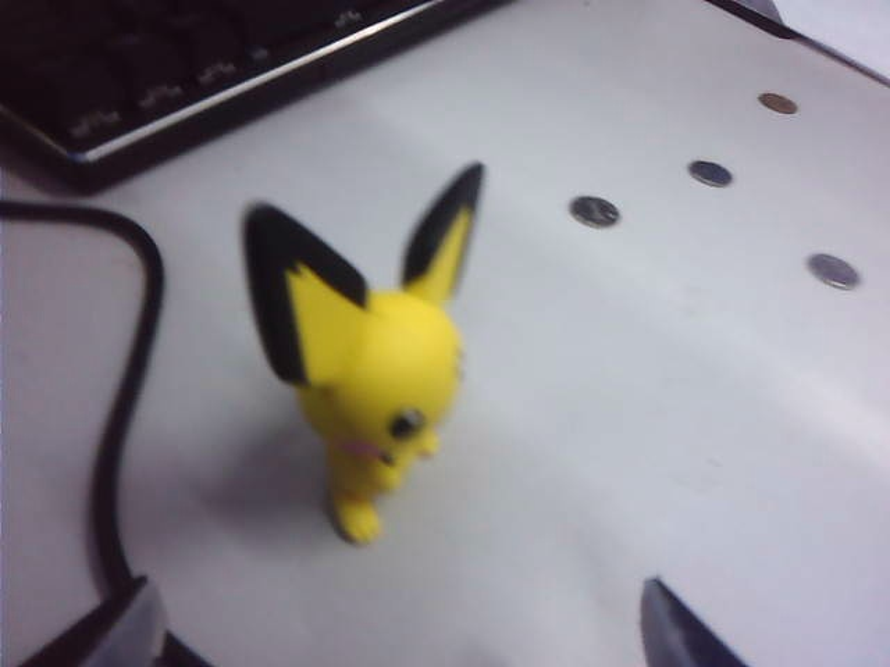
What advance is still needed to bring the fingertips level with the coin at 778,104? 28.7 centimeters in the pointing direction.
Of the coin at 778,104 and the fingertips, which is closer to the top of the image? The coin at 778,104 is closer to the top edge than the fingertips.
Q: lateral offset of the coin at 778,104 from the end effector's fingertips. Best guess: 17.5 centimeters to the right.
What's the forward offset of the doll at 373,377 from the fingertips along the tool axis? I'd say 2.2 centimeters.
